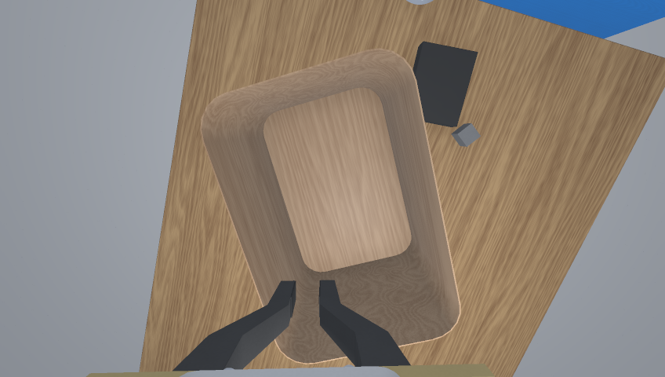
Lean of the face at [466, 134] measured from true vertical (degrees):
90°
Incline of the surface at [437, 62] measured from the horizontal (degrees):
0°
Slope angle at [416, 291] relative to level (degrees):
90°
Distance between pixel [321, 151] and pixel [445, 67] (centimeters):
27.3 cm
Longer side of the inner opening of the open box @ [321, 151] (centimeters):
36.0 cm
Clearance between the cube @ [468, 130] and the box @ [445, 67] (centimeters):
1.2 cm
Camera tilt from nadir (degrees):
12°
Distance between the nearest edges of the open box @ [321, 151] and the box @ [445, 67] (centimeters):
2.9 cm
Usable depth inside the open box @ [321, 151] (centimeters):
24.2 cm
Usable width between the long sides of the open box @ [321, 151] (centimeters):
24.4 cm
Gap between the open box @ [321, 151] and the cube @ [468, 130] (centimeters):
11.7 cm
